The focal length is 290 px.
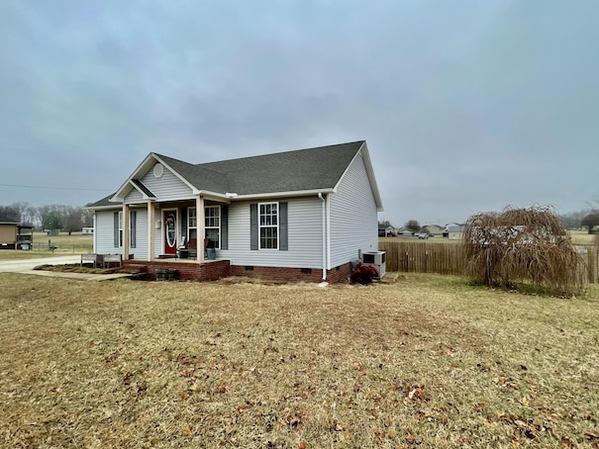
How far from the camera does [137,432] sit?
2.52 metres

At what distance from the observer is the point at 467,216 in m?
10.2

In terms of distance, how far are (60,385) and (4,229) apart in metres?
39.6

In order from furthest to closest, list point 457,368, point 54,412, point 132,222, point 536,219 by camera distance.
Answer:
point 132,222
point 536,219
point 457,368
point 54,412

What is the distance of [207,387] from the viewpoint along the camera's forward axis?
3249 mm

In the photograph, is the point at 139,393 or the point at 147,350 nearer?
the point at 139,393

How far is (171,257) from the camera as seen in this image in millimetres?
12555

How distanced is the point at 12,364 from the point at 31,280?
852 centimetres

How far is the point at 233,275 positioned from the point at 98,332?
6664mm

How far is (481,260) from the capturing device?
9.71 metres

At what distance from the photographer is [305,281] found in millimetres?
10253

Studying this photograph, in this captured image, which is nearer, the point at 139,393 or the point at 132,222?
the point at 139,393

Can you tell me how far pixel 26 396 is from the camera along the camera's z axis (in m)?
3.04

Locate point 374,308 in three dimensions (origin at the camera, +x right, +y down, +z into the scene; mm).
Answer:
(1729, 1922, 6504)

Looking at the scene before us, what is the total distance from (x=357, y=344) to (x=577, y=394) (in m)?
2.51

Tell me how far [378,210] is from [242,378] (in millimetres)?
15323

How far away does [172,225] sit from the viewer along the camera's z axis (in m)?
13.0

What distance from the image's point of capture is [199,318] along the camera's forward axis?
5654 mm

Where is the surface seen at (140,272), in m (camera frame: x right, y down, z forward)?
(-6.21, 1.88, 11.14)

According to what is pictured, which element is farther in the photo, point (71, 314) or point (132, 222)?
point (132, 222)

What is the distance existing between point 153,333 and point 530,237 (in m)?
10.5

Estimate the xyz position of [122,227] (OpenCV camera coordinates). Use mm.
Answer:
(-8872, 181, 14346)

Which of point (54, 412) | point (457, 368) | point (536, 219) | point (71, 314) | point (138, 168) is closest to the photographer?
point (54, 412)
